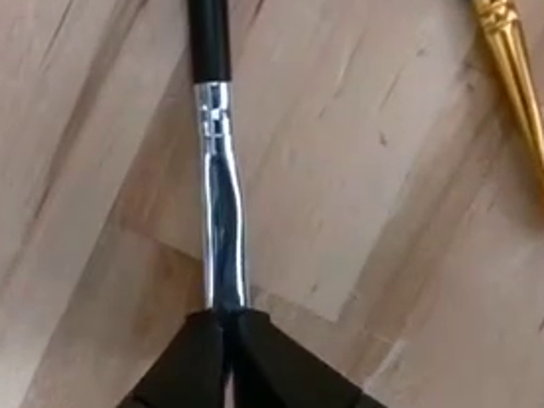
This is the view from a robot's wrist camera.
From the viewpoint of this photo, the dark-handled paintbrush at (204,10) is 8.4 centimetres away.
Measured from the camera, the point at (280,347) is 8.8 centimetres away.
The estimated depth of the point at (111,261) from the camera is 8.7 centimetres.
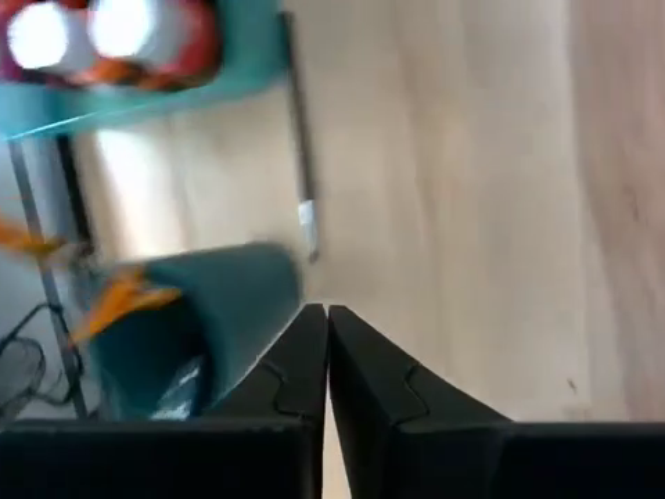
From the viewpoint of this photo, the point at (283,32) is 24.6 centimetres away.
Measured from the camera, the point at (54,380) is 172.0 centimetres away.
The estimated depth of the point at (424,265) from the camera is 24.7 centimetres.
